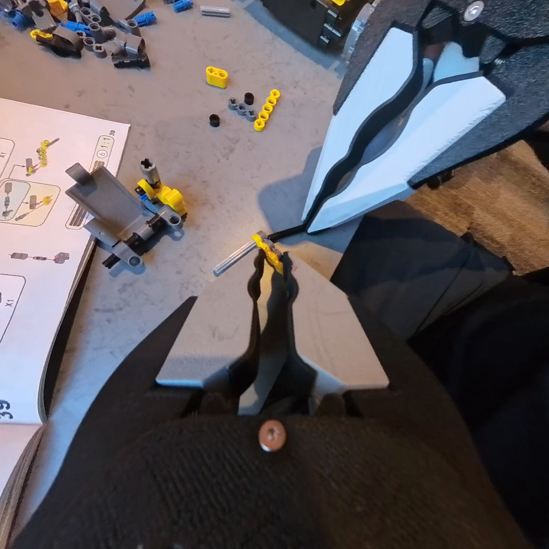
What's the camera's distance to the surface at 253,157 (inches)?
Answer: 6.7
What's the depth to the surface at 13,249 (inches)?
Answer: 4.9
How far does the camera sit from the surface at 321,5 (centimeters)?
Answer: 17.1
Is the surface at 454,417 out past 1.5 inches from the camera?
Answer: yes
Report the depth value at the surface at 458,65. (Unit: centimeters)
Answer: 10.6
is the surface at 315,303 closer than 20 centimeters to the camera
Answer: yes
